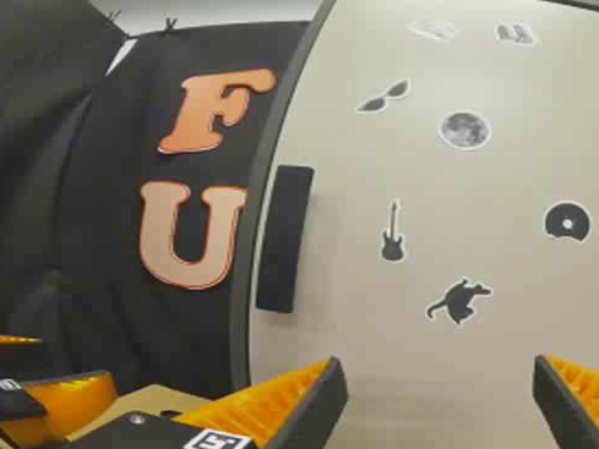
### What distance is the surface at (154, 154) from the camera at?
930 millimeters

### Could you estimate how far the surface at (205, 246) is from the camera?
880 millimeters

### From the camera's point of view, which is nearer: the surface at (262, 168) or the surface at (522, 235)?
the surface at (522, 235)

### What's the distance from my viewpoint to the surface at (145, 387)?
903 millimeters

